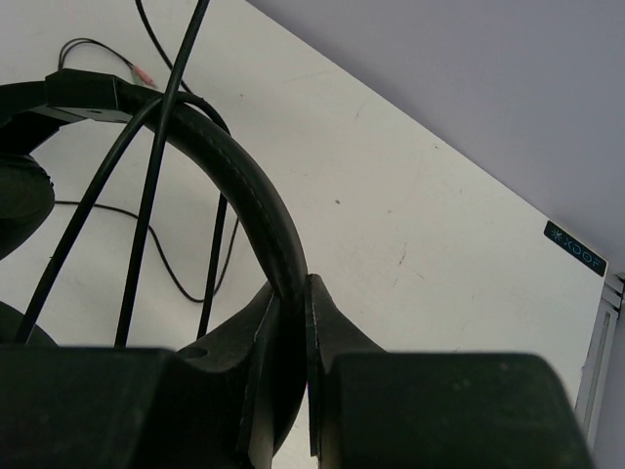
Pixel column 123, row 66 is at a depth of 51.3 cm.
Pixel column 431, row 229 sits 52.8 cm from the camera.
As far as I can tell, pixel column 102, row 34 is 52.7 cm from the camera.
In this image, the depth of pixel column 302, row 56 is roughly 60.8 cm.
The range from the camera to pixel column 493, row 337 is 48.1 cm.
